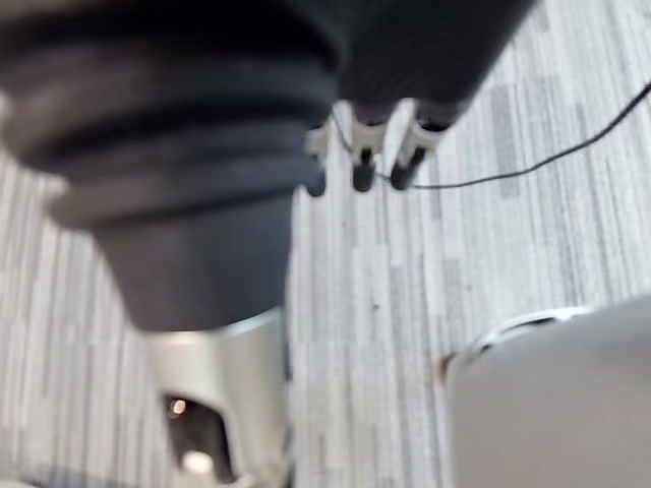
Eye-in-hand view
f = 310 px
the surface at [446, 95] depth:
8.4 centimeters
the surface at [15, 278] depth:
110.4 centimeters
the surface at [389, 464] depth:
53.7 centimeters
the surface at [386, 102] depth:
8.4 centimeters
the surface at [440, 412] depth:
52.4 centimeters
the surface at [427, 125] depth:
11.0 centimeters
